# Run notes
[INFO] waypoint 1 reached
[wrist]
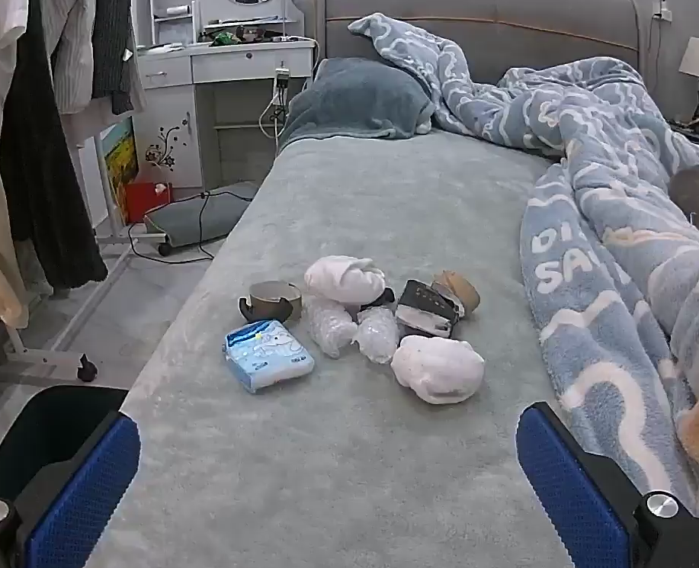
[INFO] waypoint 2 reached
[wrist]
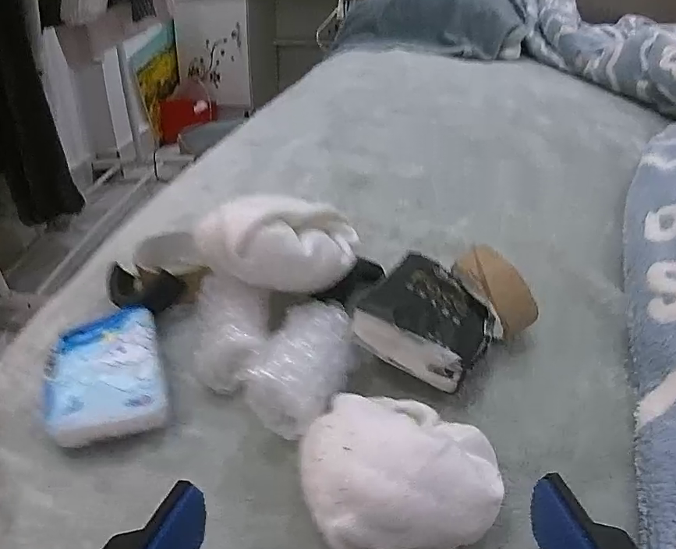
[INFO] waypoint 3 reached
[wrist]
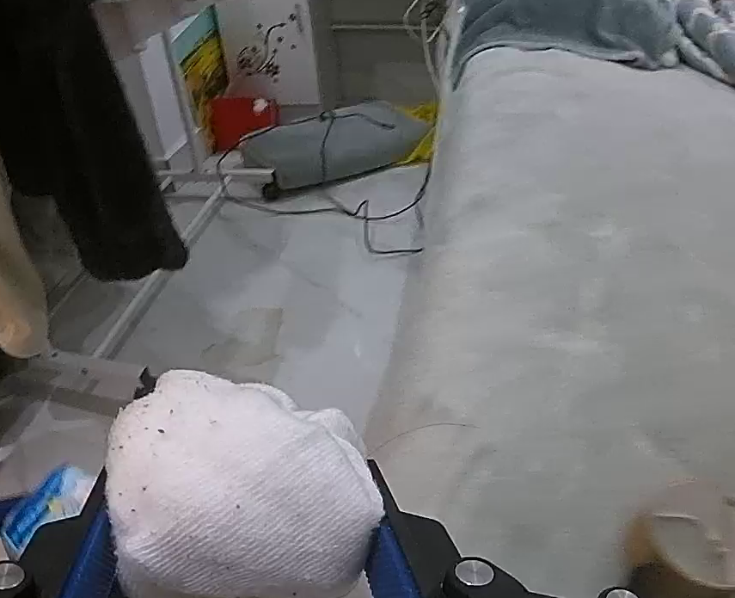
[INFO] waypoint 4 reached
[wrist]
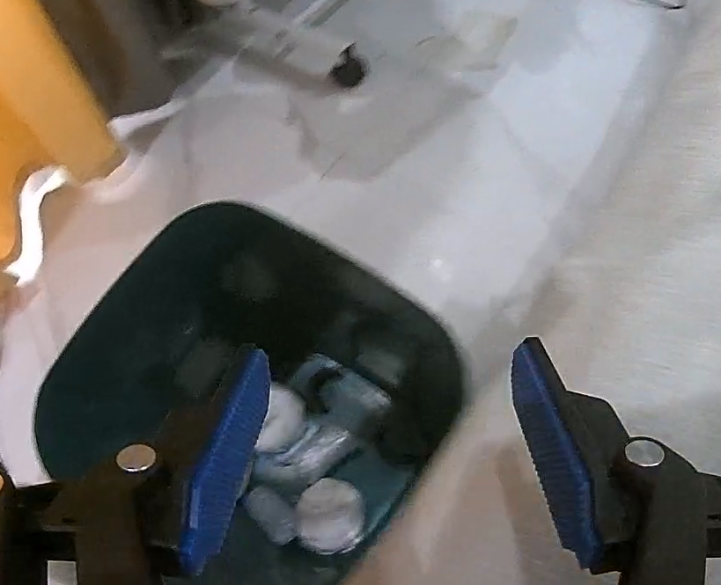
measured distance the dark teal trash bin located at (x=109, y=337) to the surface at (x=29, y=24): 39.4 centimeters
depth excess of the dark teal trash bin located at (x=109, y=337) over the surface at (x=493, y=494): 18.1 centimeters
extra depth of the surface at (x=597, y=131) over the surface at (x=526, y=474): 50.2 centimeters
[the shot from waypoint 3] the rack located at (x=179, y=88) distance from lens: 118.0 centimeters
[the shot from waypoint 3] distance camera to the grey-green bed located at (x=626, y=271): 29.3 centimeters
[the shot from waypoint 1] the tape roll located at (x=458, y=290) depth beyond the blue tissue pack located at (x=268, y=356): 5.9 centimeters
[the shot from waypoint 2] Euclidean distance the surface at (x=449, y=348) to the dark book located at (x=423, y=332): 1.3 centimeters
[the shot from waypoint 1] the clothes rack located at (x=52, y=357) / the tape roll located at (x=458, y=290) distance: 96.5 centimeters
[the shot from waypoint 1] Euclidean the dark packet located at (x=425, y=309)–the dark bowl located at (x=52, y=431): 55.9 centimeters
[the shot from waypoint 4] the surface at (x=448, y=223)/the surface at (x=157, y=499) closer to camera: the surface at (x=157, y=499)
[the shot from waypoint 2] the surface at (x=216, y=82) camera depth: 164.7 centimeters
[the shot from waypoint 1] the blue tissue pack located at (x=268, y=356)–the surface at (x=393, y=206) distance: 39.8 centimeters
